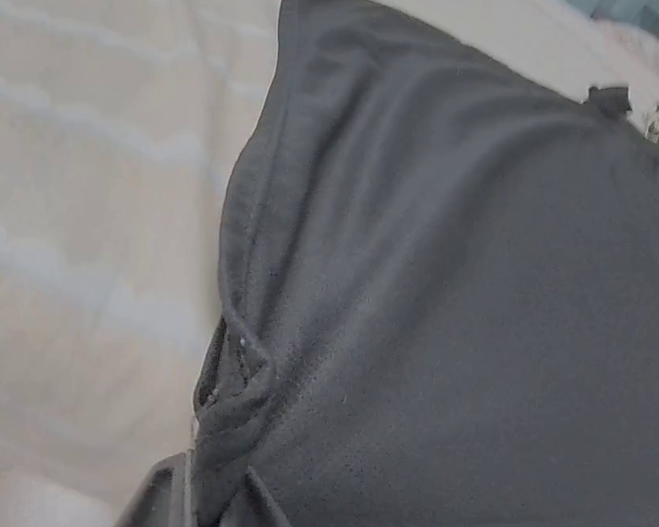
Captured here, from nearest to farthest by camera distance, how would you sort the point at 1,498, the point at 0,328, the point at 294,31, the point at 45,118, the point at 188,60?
the point at 0,328 → the point at 45,118 → the point at 188,60 → the point at 294,31 → the point at 1,498

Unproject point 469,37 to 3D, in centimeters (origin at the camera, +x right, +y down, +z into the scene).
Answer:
(17.5, -25.5, 45.4)

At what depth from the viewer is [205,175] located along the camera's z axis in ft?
0.589

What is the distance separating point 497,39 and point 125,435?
59.6 centimetres

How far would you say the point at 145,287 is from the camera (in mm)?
143

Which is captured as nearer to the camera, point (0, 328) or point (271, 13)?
point (0, 328)

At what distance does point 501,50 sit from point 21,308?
0.562 metres

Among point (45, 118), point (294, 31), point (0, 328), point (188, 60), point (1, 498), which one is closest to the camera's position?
point (0, 328)

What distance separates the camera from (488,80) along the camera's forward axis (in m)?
0.333

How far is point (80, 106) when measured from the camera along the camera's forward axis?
170 mm

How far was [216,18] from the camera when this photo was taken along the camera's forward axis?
0.849ft

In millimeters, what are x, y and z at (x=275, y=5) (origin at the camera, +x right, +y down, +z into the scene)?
(-33, -213, 307)

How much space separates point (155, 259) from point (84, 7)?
20.7 centimetres

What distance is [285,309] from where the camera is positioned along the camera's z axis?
151 millimetres

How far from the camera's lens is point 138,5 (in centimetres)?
23.5

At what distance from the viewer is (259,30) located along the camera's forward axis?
0.886ft

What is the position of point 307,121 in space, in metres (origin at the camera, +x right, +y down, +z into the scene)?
(-0.009, -0.073, 0.210)

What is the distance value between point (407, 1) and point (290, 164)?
383 millimetres

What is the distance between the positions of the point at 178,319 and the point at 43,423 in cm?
8.0

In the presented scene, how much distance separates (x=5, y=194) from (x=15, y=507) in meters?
0.464

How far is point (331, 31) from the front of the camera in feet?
0.906

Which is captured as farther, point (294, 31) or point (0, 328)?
point (294, 31)

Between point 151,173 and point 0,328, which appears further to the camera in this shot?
point 151,173
